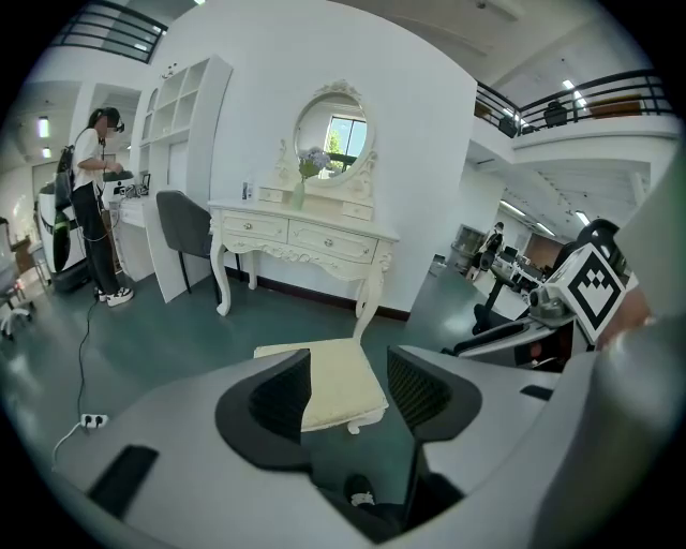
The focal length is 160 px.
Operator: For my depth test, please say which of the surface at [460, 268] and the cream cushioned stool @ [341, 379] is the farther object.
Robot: the surface at [460, 268]
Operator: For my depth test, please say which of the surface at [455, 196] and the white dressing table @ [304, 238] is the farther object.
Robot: the surface at [455, 196]
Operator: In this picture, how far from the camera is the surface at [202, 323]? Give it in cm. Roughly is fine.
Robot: 86 cm
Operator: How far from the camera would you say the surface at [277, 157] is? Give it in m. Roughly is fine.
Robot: 0.91 m
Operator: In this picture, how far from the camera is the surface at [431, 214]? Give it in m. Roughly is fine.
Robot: 0.98 m
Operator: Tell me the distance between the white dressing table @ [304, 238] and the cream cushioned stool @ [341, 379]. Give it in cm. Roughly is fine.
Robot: 57 cm
